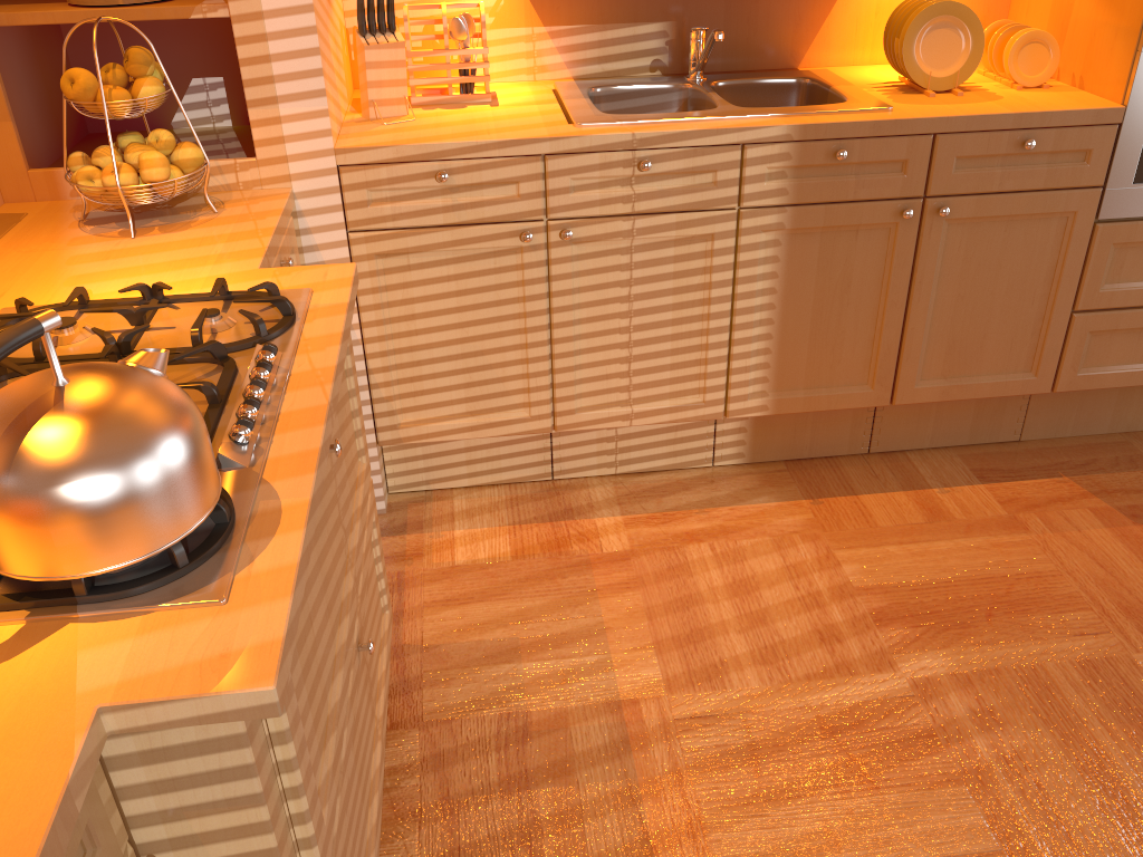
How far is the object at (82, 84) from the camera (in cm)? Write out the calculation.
Endpoints: (60, 84), (99, 85)
Real size ≈ 7.2 cm
Size in the image = √((99 - 60)² + (85 - 84)²) = 39 px
Focal length ≈ 990 px
Distance from the camera = focal length · real size / size in the image = 990 · 7.2 / 39 = 182.8 cm
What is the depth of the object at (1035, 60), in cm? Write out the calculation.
Endpoints: (1029, 27), (1029, 86)
Real size ≈ 14.6 cm
Size in the image = 86 - 27 = 59 px
Distance from the camera = focal length · real size / size in the image = 990 · 14.6 / 59 = 245.0 cm
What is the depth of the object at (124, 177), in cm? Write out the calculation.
Endpoints: (101, 178), (138, 173)
Real size ≈ 7.0 cm
Size in the image = √((138 - 101)² + (178 - 173)²) = 37 px
Distance from the camera = focal length · real size / size in the image = 990 · 7.0 / 37 = 187.3 cm
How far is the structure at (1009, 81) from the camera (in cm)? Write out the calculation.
Endpoints: (981, 71), (1044, 84)
Real size ≈ 16.6 cm
Size in the image = √((1044 - 981)² + (84 - 71)²) = 64 px
Distance from the camera = focal length · real size / size in the image = 990 · 16.6 / 64 = 256.8 cm
